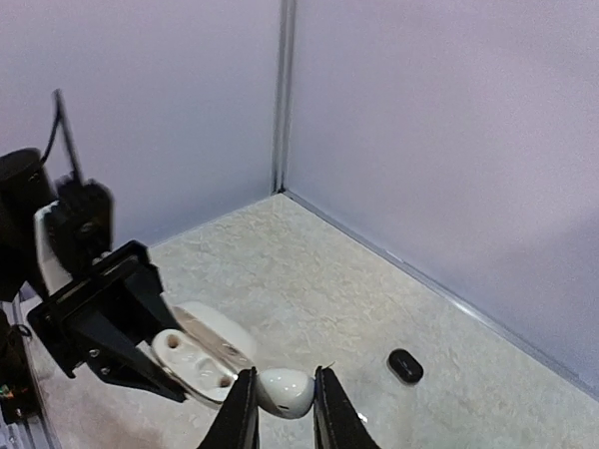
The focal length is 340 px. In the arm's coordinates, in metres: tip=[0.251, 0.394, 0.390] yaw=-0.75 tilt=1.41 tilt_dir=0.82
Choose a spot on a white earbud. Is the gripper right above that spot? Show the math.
White earbud: at (285, 389)
Where the gripper would land: (284, 383)
Gap right in the picture ≈ 0.000 m
Gap up in the picture ≈ -0.007 m
Picture right, in the arm's axes = (cos(yaw), sin(yaw)) = (cos(-0.75), sin(-0.75)) = (0.732, -0.682)
Picture up, in the arm's axes = (-sin(yaw), cos(yaw)) = (0.682, 0.732)
Move = gap right · picture right + gap up · picture up = 0.000 · (0.732, -0.682) + (-0.007) · (0.682, 0.732) = (-0.005, -0.005) m
Goal = tip + move = (0.251, 0.394) + (-0.005, -0.005) = (0.246, 0.389) m
Distance to move = √((-0.005)² + (-0.005)²) = 0.007 m
Lined up (within 0.02 m)? 0.007 < 0.02, so yes
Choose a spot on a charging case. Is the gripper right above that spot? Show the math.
Charging case: at (203, 356)
Where the gripper would land: (284, 383)
Gap right in the picture ≈ -0.041 m
Gap up in the picture ≈ 0.040 m
Picture right, in the arm's axes = (cos(yaw), sin(yaw)) = (cos(-0.75), sin(-0.75)) = (0.732, -0.682)
Picture up, in the arm's axes = (-sin(yaw), cos(yaw)) = (0.682, 0.732)
Move = gap right · picture right + gap up · picture up = -0.041 · (0.732, -0.682) + 0.040 · (0.682, 0.732) = (-0.003, 0.057) m
Goal = tip + move = (0.251, 0.394) + (-0.003, 0.057) = (0.248, 0.451) m
Distance to move = √((-0.003)² + 0.057²) = 0.057 m
Lined up (within 0.02 m)? 0.057 ≥ 0.02, so no
